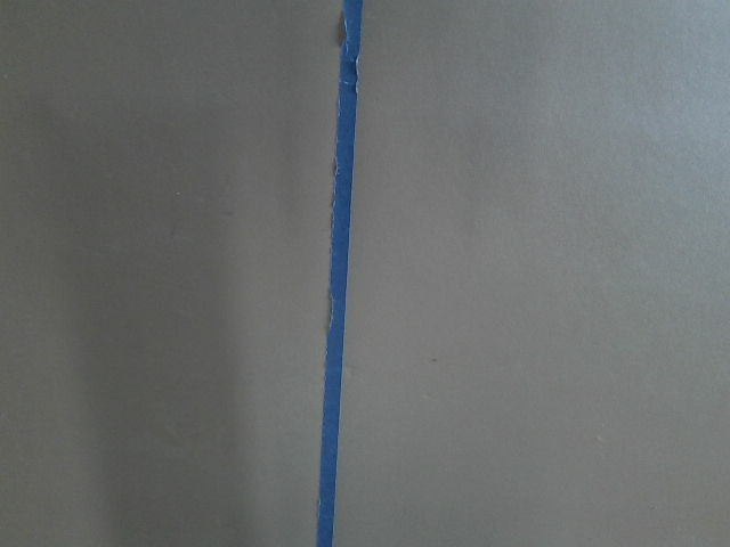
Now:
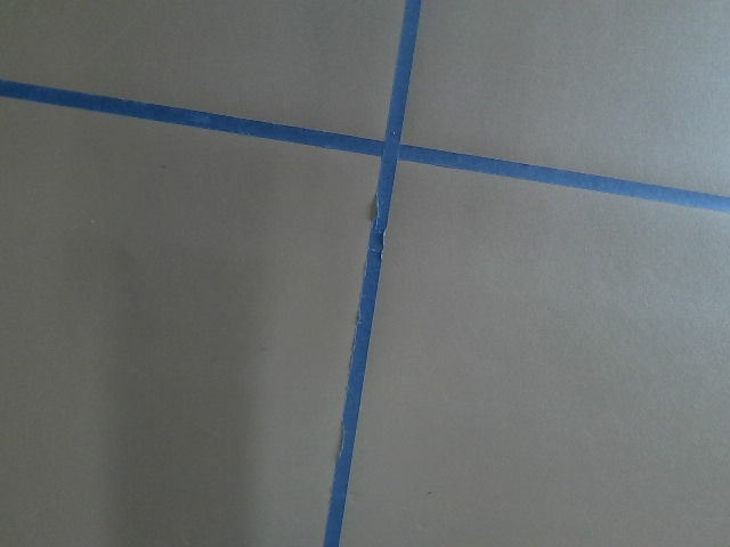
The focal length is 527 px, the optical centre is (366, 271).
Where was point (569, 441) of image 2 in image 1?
[589, 291]
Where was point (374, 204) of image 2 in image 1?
[342, 24]
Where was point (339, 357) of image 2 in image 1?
[318, 216]
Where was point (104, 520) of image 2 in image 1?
[80, 416]
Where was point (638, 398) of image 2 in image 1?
[667, 236]
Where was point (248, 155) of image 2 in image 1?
out of view
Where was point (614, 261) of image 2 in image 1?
[637, 73]
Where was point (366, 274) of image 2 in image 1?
[340, 113]
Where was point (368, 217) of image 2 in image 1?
[336, 41]
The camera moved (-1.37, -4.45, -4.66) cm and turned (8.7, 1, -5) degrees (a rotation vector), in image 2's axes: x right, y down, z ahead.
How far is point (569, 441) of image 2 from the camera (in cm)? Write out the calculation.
Same point in image 1: (589, 291)
Lens distortion: small
Corrected for the turn = (589, 291) rotated by (-8.7, -1, 5) degrees = (576, 391)
Parallax in y = 391 - 441 = -50 px
Pixels from centre = 391 - 271 = 120 px
Depth = (focal length · move down - pixels from centre · move ahead) / parallax = (527 · (-4.45) - 120 · (-4.66)) / (-50) = (-2345.15 - (-559.2)) / (-50) = -1785.95 / (-50) = 35.7 cm
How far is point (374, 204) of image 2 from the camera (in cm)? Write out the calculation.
Same point in image 1: (342, 24)
Lens distortion: small
Corrected for the turn = (342, 24) rotated by (-8.7, -1, 5) degrees = (351, 114)
Parallax in y = 114 - 204 = -90 px
Pixels from centre = 114 - 271 = -157 px
Depth = (focal length · move down - pixels from centre · move ahead) / parallax = (527 · (-4.45) - (-157) · (-4.66)) / (-90) = (-2345.15 - 731.62) / (-90) = -3076.77 / (-90) = 34.2 cm
